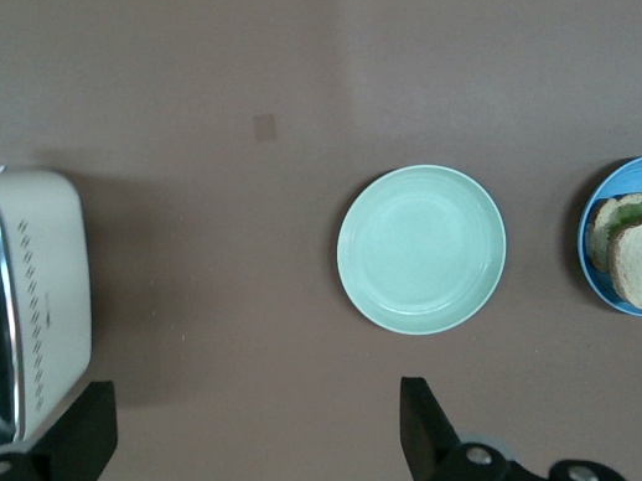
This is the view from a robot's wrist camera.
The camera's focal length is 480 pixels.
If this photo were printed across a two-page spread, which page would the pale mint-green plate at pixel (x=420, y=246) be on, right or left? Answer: right
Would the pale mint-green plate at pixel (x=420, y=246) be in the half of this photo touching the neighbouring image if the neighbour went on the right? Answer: yes
